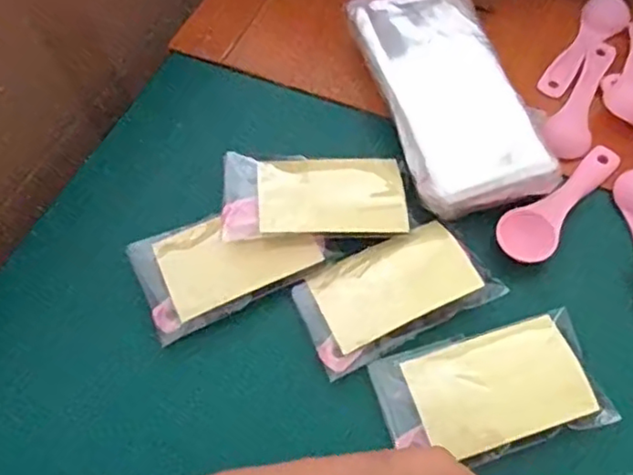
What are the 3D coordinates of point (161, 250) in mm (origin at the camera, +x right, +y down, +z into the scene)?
(-94, 8, 390)

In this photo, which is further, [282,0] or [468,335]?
[282,0]

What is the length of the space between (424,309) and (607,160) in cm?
17.1

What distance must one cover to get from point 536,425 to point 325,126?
245mm

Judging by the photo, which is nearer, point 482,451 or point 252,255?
point 482,451

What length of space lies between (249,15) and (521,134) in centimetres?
24.4

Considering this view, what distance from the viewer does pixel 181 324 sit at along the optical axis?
371 mm

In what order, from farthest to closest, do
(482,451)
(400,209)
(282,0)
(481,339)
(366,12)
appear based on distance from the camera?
1. (282,0)
2. (366,12)
3. (400,209)
4. (481,339)
5. (482,451)

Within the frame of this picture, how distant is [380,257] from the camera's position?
39.0 cm

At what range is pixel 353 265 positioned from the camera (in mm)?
389

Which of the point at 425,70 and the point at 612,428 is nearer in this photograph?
the point at 612,428

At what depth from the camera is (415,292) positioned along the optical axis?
37.0 cm

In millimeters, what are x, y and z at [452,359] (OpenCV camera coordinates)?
(76, 68, 352)

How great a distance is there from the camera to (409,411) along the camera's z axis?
341 millimetres

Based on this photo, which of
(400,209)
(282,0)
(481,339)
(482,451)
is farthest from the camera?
(282,0)

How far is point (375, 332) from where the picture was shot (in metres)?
0.36

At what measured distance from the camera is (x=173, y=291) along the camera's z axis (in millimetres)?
379

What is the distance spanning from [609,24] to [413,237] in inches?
9.86

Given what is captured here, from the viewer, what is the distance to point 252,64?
0.48 metres

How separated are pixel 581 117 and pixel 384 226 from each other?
0.567ft

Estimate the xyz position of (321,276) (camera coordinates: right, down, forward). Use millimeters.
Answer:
(3, 24, 387)

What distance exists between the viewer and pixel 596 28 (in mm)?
479

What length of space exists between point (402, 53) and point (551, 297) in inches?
7.50
